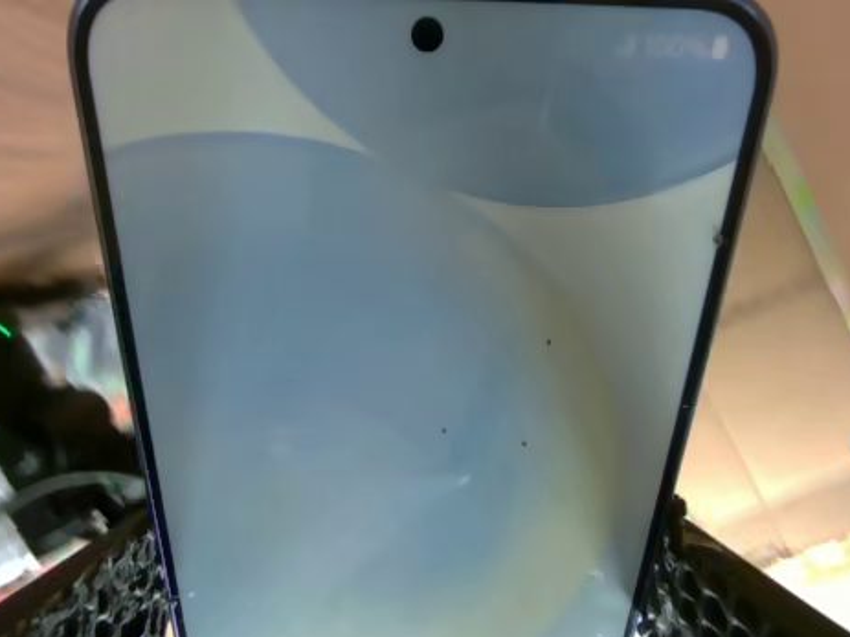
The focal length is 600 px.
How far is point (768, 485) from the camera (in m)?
0.91
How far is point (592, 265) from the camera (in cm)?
7.1
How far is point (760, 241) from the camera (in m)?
0.85
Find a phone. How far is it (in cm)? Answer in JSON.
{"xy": [421, 184], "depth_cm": 6.8}
